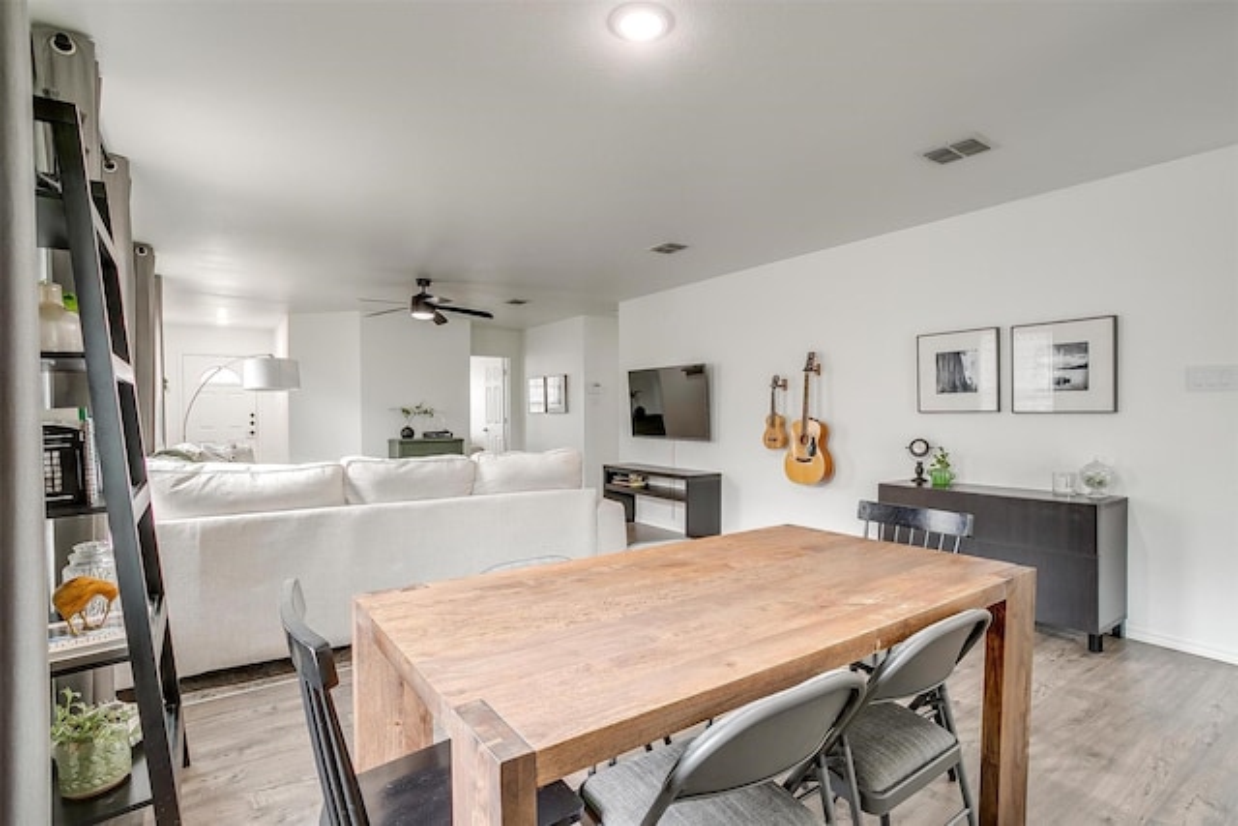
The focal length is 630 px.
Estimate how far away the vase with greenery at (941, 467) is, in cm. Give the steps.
Opposite edges: (941, 446), (941, 488)
Real span ≈ 25.4 cm
Span in pixels = 488 - 446 = 42 px
Depth = focal length · real span / span in pixels = 630 · 25.4 / 42 = 381.0 cm
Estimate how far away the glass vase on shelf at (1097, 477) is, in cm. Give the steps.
Opposite edges: (1079, 476), (1116, 476)
Real span ≈ 19.3 cm
Span in pixels = 1116 - 1079 = 37 px
Depth = focal length · real span / span in pixels = 630 · 19.3 / 37 = 328.6 cm
